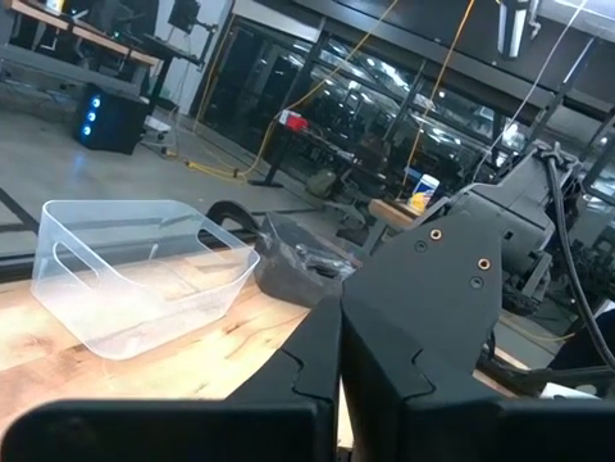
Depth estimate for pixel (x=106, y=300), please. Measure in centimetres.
about 33.9 centimetres
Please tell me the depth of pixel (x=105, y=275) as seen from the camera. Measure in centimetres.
about 32.9 centimetres
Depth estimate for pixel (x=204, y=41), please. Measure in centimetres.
about 435.5 centimetres
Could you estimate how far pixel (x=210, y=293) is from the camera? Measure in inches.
about 16.5 inches
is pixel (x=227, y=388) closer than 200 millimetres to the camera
no
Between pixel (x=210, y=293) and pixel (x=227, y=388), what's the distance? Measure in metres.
about 0.094 metres
